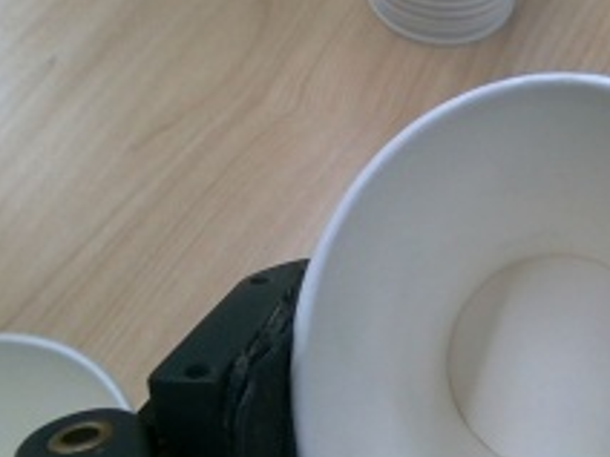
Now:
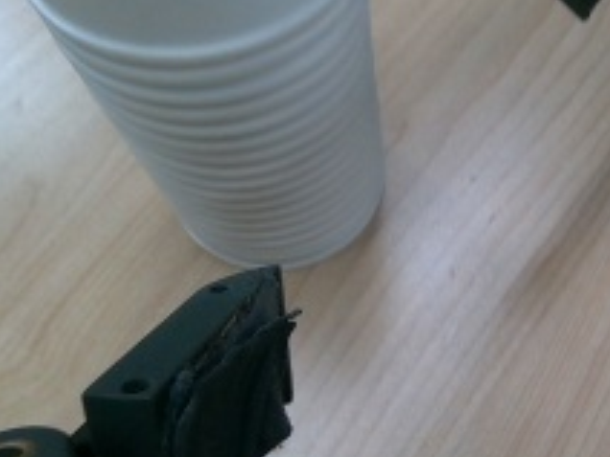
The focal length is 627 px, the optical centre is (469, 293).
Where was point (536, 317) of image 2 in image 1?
out of view
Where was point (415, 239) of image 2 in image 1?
[544, 23]
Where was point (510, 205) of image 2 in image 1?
[603, 0]
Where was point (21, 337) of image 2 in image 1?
[289, 93]
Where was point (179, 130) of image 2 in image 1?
out of view
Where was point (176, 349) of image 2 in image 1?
on the gripper
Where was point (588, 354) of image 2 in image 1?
out of view
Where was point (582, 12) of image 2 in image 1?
out of view
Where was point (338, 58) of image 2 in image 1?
out of view
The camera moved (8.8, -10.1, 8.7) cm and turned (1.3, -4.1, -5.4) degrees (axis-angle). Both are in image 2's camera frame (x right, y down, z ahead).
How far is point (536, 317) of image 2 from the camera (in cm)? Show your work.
In image 1: out of view, so can't triangulate
Depth by eye ≈ 20.5 cm
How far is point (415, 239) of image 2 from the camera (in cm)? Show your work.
In image 1: (544, 23)
Lens distortion: small
Corrected for the turn = (544, 23) rotated by (-1.3, 4.1, 5.4) degrees = (614, 47)
Shift in x = 614 − 415 = 199 px
Pixels from centre = 614 − 469 = 145 px
Depth = (focal length × move right − pixels from centre × move ahead) ÷ shift = (627 × 8.8 − 145 × 8.7) ÷ 199 = (5517.6 − 1261.5) ÷ 199 = 4256.1 ÷ 199 = 21.4 cm
